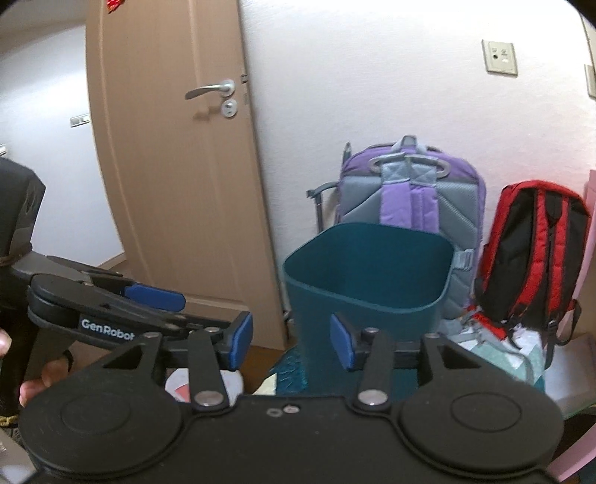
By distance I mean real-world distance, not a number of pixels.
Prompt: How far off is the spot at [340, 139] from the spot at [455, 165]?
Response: Looks like 36.5 cm.

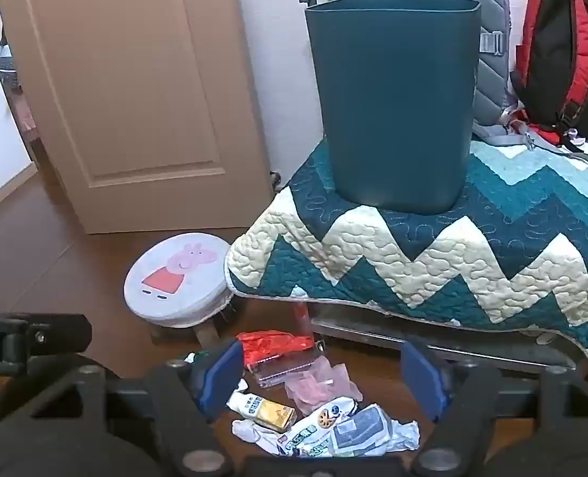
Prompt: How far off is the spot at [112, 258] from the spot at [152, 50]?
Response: Looks like 69.3 cm.

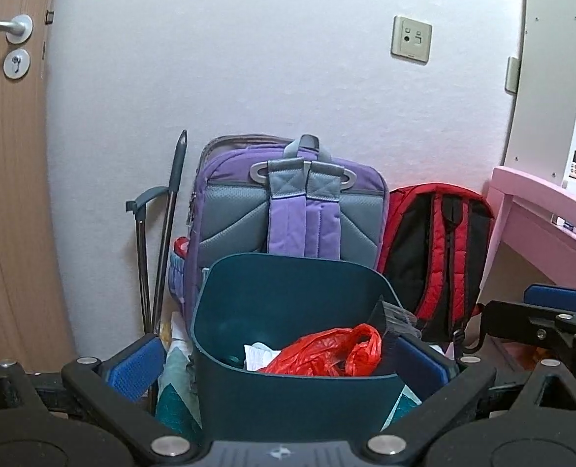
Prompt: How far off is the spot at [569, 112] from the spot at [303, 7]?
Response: Looks like 54.0 cm.

